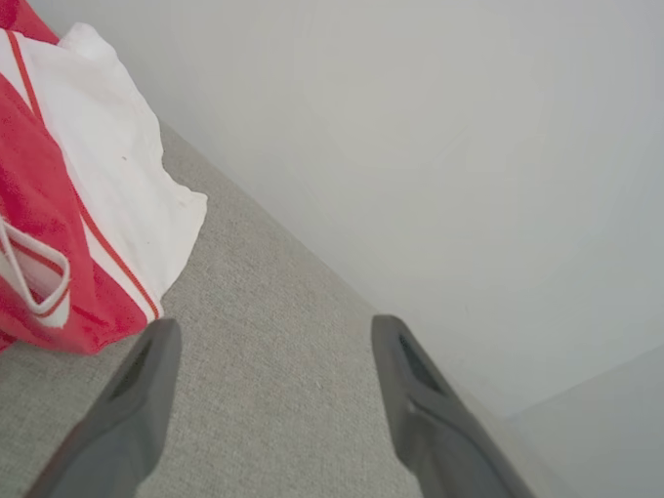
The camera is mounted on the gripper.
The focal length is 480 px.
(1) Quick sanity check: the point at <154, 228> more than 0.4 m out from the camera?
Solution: No.
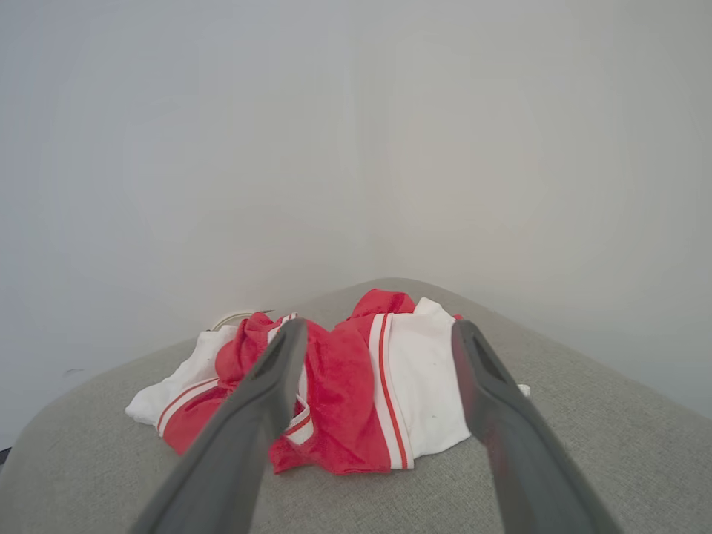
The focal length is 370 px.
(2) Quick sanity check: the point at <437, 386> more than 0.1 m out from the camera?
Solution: Yes.
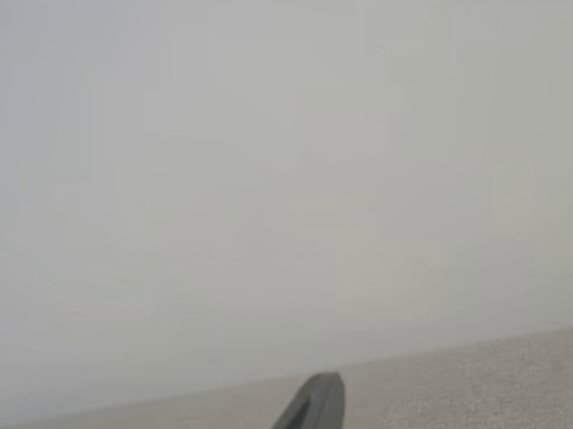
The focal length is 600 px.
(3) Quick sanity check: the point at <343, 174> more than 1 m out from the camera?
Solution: No.
